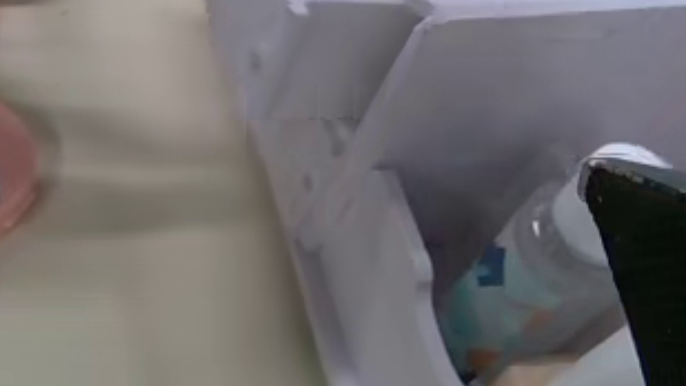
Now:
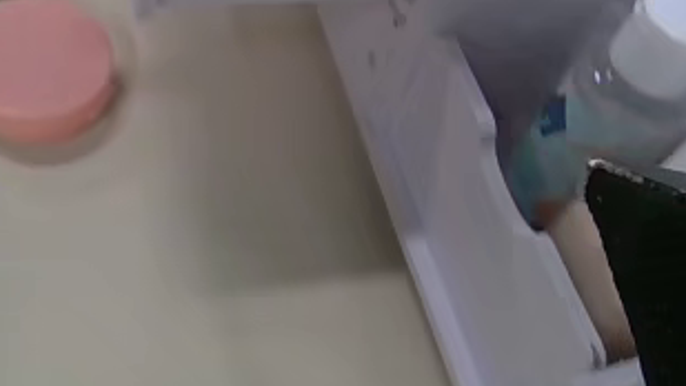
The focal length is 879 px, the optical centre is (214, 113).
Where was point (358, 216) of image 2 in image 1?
[284, 345]
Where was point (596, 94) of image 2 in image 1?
[535, 249]
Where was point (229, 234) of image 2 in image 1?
[147, 361]
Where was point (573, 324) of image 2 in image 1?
out of view
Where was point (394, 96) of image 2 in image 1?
[328, 224]
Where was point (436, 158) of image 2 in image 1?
[368, 297]
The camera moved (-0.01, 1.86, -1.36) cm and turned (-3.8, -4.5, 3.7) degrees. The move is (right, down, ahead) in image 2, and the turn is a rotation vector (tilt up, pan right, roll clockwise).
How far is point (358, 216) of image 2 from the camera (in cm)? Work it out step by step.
In image 1: (284, 345)
Lens distortion: small
Without the rotation = (284, 345) rotated by (3.8, 4.5, -3.7) degrees = (365, 278)
Shift in y = 278 - 216 = 62 px
Pixels from centre = 278 - 113 = 165 px
Depth = (focal length × move down - pixels from centre × move ahead) / shift = (879 × 1.86 - 165 × (-1.36)) / 62 = (1634.94 - (-224.4)) / 62 = 1859.34 / 62 = 30.0 cm
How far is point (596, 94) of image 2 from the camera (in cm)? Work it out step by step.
In image 1: (535, 249)
Lens distortion: small
Without the rotation = (535, 249) rotated by (3.8, 4.5, -3.7) degrees = (620, 170)
Shift in y = 170 - 94 = 76 px
Pixels from centre = 170 - 113 = 57 px
Depth = (focal length × move down - pixels from centre × move ahead) / shift = (879 × 1.86 - 57 × (-1.36)) / 76 = (1634.94 - (-77.52)) / 76 = 1712.46 / 76 = 22.5 cm
